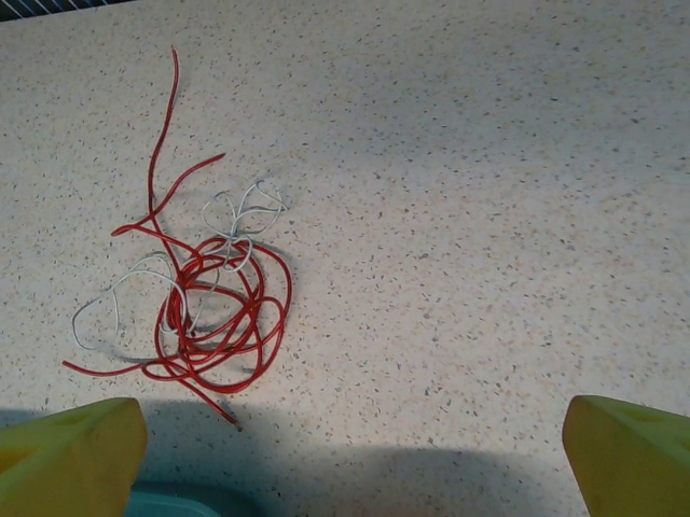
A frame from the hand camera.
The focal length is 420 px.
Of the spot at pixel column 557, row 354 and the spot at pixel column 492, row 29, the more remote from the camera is the spot at pixel column 492, row 29.
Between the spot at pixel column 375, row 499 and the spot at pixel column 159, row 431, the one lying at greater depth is the spot at pixel column 159, row 431.
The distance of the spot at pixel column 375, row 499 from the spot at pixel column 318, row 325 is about 12 cm.
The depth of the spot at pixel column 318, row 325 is 32 cm.
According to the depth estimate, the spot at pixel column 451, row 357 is 29 cm from the camera.
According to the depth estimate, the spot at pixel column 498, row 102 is 33 cm from the camera.
